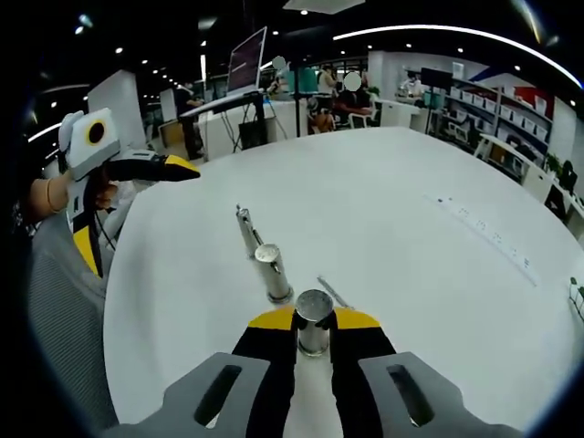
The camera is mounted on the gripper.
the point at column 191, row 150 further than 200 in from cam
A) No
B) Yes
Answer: A) No
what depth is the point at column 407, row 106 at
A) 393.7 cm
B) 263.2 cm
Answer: B) 263.2 cm
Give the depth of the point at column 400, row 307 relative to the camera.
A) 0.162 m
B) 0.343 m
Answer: A) 0.162 m
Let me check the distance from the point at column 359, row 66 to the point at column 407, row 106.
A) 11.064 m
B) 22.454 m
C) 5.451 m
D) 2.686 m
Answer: D) 2.686 m
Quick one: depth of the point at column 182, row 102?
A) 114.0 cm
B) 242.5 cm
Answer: B) 242.5 cm
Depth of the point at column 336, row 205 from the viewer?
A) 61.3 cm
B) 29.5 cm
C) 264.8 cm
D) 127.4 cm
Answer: B) 29.5 cm
